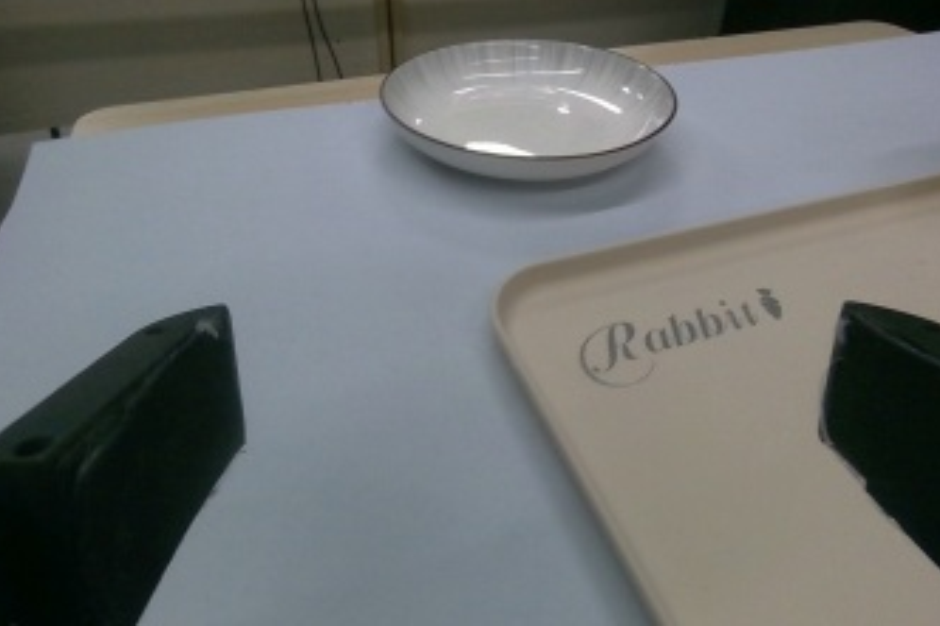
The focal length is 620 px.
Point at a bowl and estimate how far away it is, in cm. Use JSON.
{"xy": [522, 109], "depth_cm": 41.7}
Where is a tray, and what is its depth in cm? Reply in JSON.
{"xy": [663, 332], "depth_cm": 25.9}
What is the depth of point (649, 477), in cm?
20.7
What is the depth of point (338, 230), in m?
0.318
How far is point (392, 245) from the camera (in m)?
0.311
